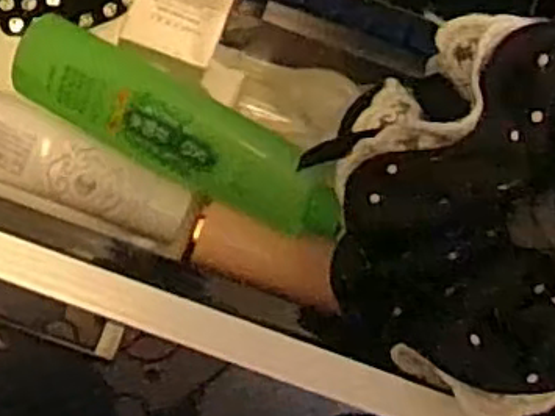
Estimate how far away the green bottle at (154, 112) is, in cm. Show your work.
Endpoints: (19, 41), (339, 220)
Real span ≈ 18.2 cm
Apparent span = √((339 − 19)² + (220 − 41)²) = 367 px
Focal length ≈ 870 px
Depth = focal length × real span / apparent span = 870 × 18.2 / 367 = 43.1 cm
